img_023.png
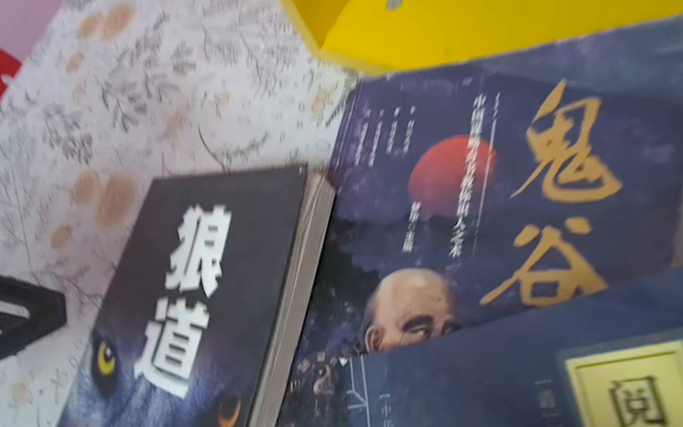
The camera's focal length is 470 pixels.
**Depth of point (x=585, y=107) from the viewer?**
The estimated depth of point (x=585, y=107) from the camera is 190 millimeters.

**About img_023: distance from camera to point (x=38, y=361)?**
The depth at point (x=38, y=361) is 300 millimeters.

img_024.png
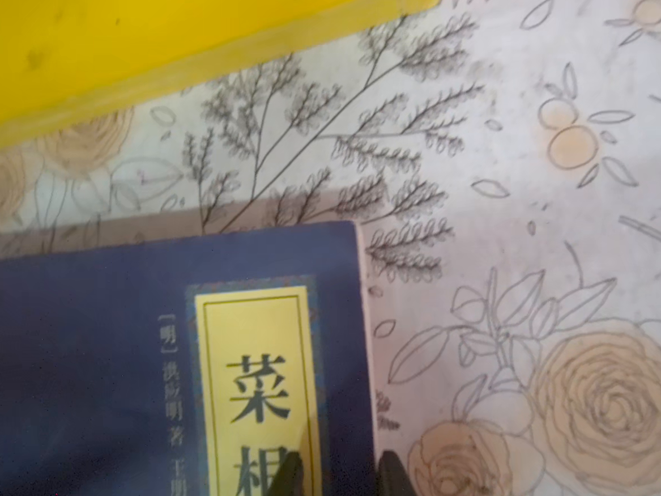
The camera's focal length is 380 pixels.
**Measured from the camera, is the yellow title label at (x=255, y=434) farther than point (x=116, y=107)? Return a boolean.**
false

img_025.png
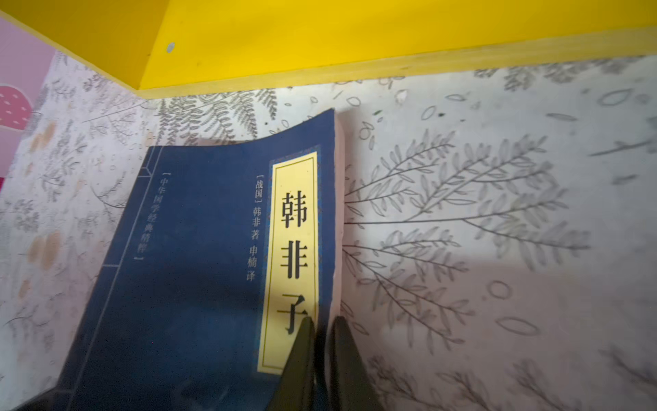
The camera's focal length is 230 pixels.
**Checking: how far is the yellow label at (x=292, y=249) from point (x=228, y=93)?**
A straight line from the yellow label at (x=292, y=249) to point (x=228, y=93) would be 124 millimeters long.

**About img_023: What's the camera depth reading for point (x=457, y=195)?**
Measured from the camera, point (x=457, y=195) is 209 millimeters away.

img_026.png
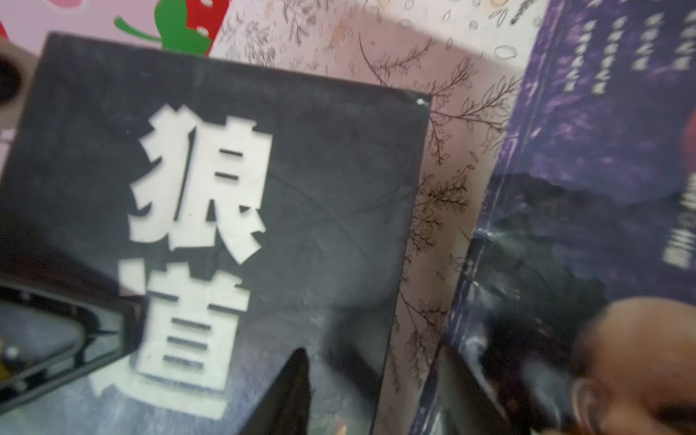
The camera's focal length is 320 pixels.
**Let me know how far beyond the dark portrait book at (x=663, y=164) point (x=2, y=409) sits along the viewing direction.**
Point (x=2, y=409) is more remote from the camera than the dark portrait book at (x=663, y=164) by 38 millimeters.

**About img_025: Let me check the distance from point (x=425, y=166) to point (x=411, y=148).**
distance from point (x=425, y=166) to point (x=411, y=148) is roughly 10 millimeters

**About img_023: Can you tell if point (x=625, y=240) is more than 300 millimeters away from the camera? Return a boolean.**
false

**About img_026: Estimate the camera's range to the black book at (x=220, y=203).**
The z-distance from the camera to the black book at (x=220, y=203) is 109 millimeters.

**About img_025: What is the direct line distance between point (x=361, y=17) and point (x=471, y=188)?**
Point (x=361, y=17) and point (x=471, y=188) are 96 millimeters apart.

